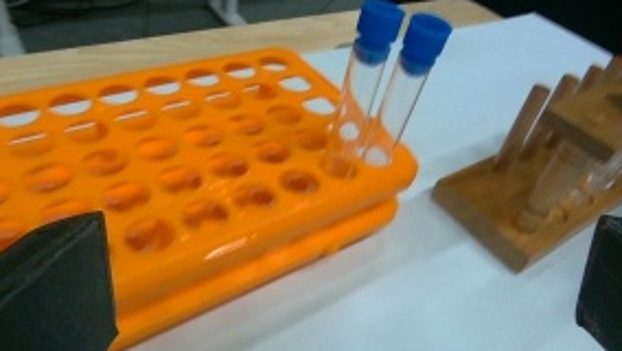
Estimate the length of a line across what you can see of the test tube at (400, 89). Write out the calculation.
Physical size ≈ 6.7 cm
Endpoints: (368, 160), (435, 15)
Size in pixels = √((435 - 368)² + (160 - 15)²) = 160 px
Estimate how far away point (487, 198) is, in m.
0.27
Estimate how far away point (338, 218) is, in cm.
21.2
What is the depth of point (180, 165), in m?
0.20
